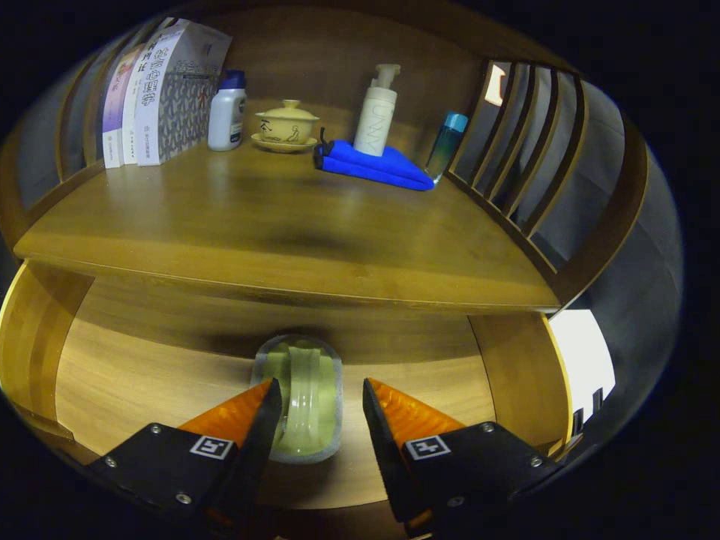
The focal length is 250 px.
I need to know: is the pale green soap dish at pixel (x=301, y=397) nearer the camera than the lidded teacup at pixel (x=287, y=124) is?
Yes
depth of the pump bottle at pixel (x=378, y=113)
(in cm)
Roughly 26.8cm.
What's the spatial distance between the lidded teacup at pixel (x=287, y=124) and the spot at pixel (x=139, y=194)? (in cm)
Roughly 18.8cm in a straight line.
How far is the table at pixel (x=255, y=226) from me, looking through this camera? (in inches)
Somewhere near 5.6in.
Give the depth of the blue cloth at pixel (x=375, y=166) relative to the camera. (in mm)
I'd say 254mm.
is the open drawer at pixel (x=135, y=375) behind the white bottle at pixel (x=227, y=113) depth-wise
No
